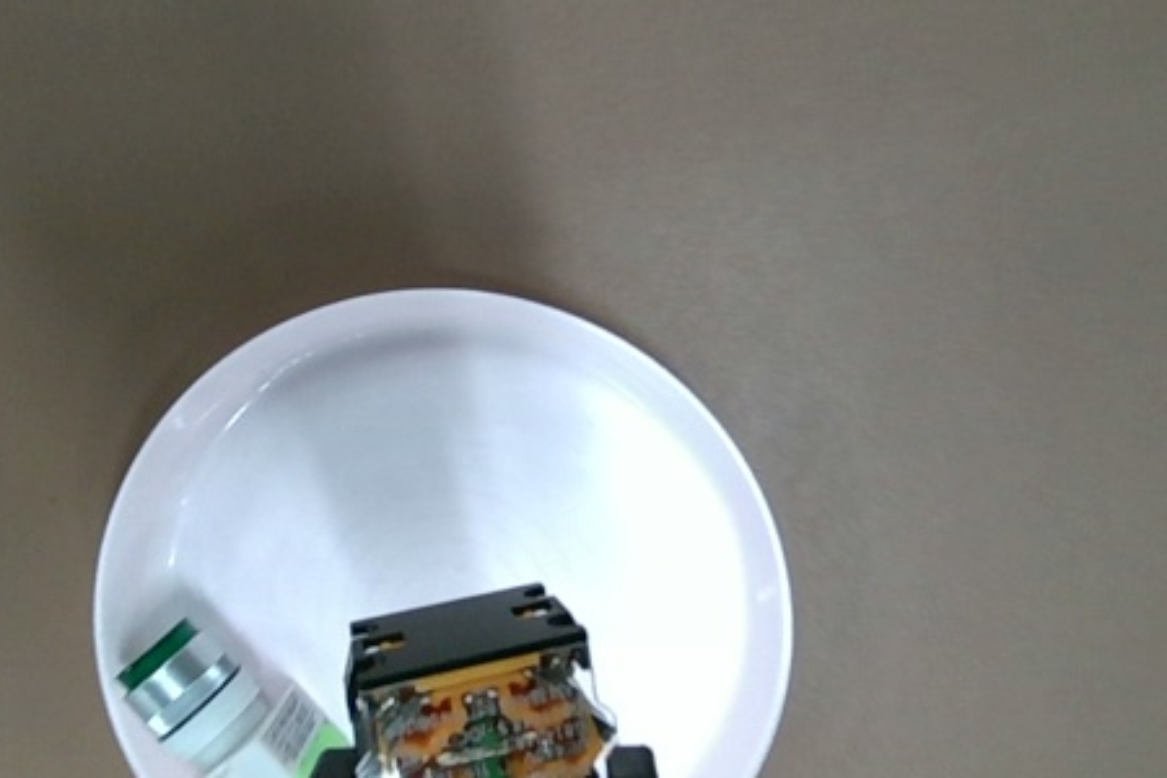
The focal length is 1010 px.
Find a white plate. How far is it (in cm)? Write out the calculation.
Position in the image: (403, 449)
Edges: (96, 576), (780, 561)
Apparent size = √((780 − 96)² + (576 − 561)²) = 684 px
Physical size ≈ 17.9 cm
Depth = focal length × physical size ÷ apparent size = 1010 × 17.9 ÷ 684 = 26.4 cm
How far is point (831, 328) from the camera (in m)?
0.27
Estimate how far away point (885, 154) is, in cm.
26.2
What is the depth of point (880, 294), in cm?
26.8
